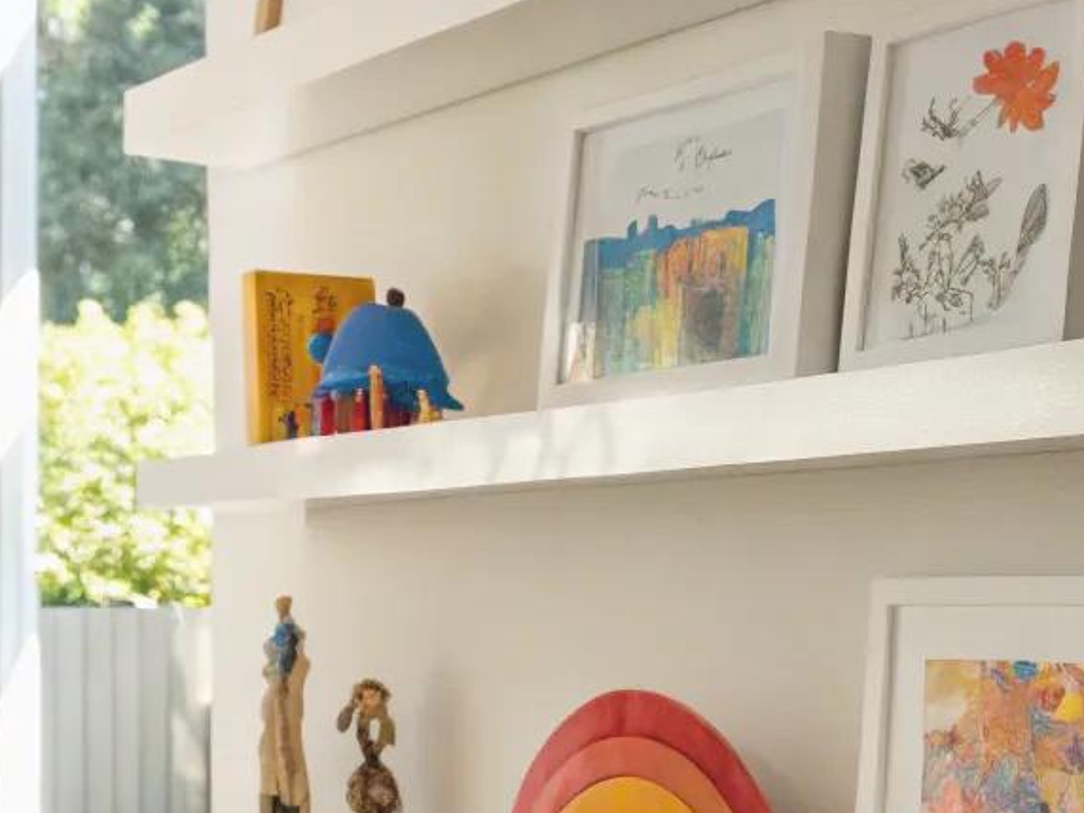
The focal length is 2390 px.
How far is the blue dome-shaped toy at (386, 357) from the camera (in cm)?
162.7
